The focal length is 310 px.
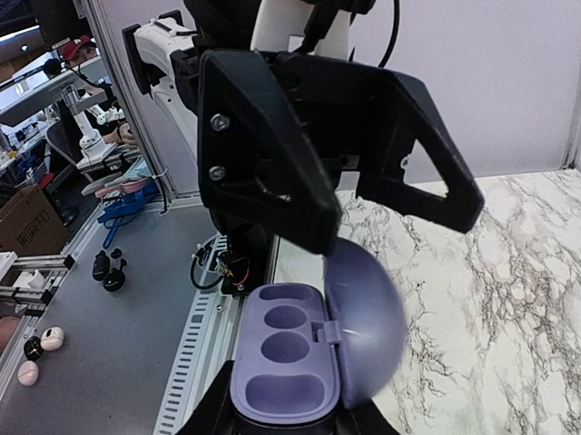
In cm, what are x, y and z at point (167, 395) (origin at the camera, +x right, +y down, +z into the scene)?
(-15.3, 23.9, 34.8)

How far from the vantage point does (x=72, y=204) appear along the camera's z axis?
2731 millimetres

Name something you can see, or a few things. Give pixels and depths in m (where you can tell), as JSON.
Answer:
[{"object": "case", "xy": [286, 362]}, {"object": "lid", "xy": [368, 323], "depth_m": 0.071}]

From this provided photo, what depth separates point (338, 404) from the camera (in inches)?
2.55

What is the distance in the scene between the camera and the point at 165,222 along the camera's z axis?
2.197ft

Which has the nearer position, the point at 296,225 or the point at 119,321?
the point at 296,225

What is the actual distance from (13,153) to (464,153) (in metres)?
3.54

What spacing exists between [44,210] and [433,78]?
2843 millimetres

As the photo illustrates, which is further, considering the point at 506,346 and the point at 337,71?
the point at 506,346

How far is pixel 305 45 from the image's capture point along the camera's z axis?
0.451ft

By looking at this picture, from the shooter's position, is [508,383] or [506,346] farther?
[506,346]

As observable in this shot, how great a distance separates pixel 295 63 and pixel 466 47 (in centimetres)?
55.6

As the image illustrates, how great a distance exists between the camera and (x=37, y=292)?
1.760 ft

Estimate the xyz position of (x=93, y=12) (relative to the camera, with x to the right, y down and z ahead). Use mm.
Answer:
(-402, -430, 479)

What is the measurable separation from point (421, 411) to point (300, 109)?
1.084ft

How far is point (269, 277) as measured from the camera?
484 mm

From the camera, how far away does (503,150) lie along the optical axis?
1.924ft

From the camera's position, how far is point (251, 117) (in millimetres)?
92
